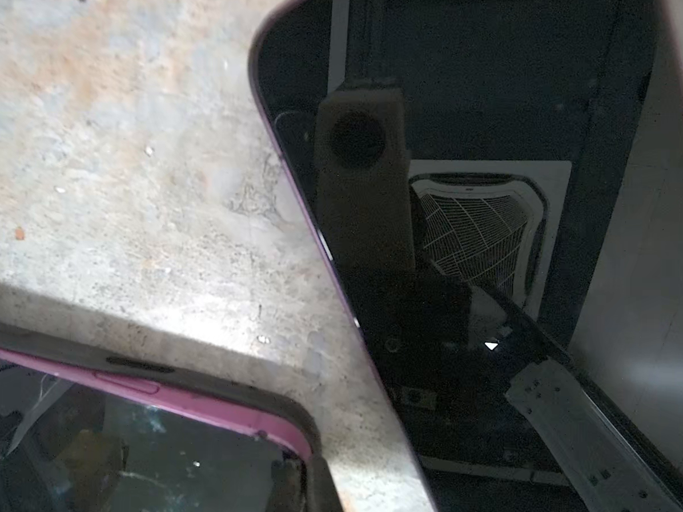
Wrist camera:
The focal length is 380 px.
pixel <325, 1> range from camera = 7 centimeters.
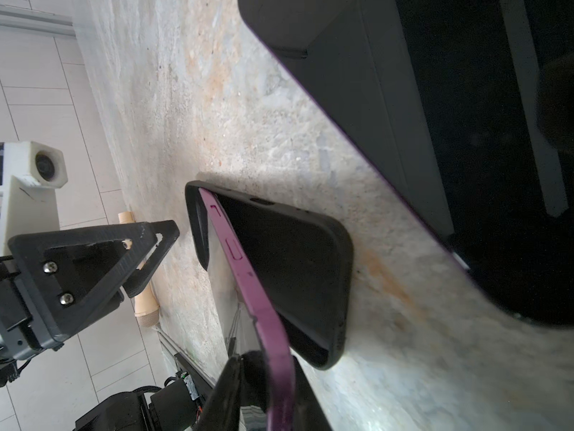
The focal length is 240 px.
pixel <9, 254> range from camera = 14 centimeters.
